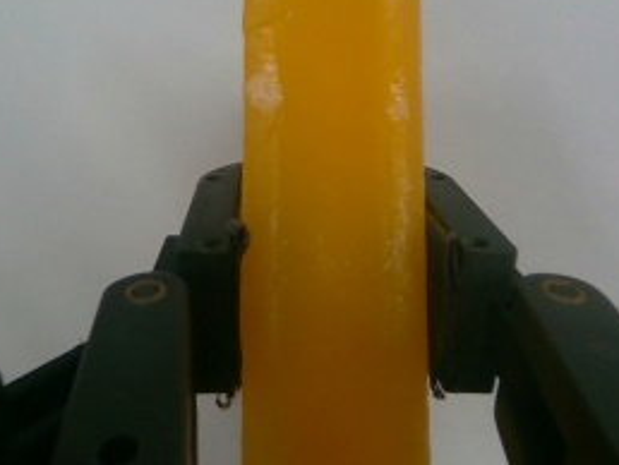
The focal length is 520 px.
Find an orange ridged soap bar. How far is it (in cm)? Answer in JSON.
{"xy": [332, 305], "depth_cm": 8.0}
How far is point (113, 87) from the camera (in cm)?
19.4
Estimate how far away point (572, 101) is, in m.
0.183
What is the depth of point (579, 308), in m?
0.066
